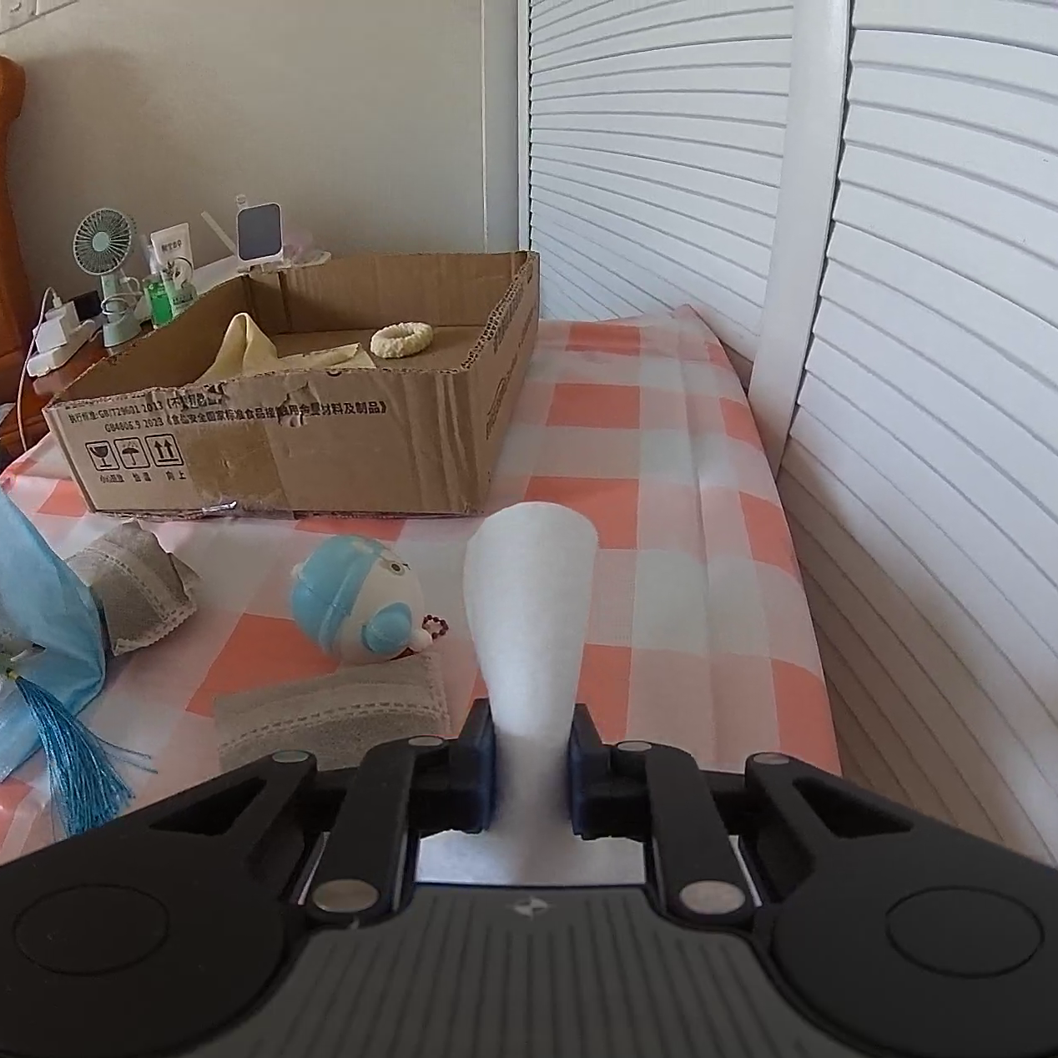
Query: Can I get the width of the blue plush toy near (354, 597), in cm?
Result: 4.8cm
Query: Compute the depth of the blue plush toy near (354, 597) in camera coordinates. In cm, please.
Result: 20.6cm
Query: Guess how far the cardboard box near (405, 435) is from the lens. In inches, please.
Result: 10.3in
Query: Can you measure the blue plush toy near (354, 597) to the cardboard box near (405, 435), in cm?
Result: 8.7cm
